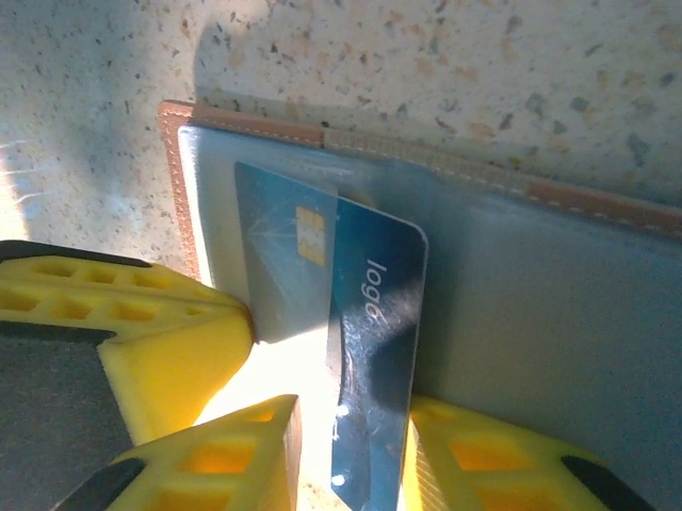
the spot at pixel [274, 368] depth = 12 centimetres.
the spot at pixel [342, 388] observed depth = 10 centimetres.
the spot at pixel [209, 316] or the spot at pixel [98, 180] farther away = The spot at pixel [98, 180].
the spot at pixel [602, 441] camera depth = 7 centimetres.
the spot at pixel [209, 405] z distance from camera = 11 centimetres.
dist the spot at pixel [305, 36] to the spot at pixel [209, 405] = 9 centimetres.
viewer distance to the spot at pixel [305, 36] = 8 centimetres.
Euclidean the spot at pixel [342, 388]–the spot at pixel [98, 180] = 15 centimetres.
